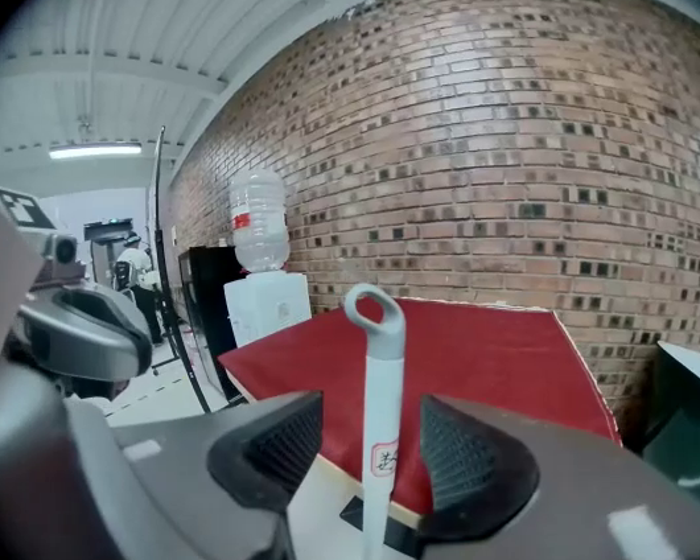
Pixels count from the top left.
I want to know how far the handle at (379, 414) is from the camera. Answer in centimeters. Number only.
9.0
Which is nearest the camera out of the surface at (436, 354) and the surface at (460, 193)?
surface at (436, 354)
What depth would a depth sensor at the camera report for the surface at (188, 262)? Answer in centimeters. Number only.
103.2
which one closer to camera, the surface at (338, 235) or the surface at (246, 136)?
surface at (338, 235)
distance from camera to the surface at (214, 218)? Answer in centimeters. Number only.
161.2
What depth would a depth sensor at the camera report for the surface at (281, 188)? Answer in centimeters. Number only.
82.9
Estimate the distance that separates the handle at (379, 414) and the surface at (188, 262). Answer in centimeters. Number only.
136.9
